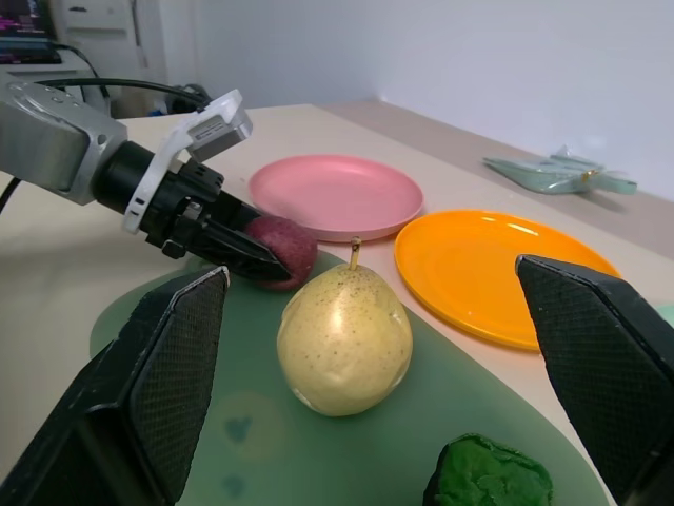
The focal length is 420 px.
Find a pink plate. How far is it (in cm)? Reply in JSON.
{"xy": [342, 197], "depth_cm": 48.6}
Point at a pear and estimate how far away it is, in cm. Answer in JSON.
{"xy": [344, 332], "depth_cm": 20.3}
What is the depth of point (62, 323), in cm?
28.3
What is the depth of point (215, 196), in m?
0.28
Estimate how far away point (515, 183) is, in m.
0.58
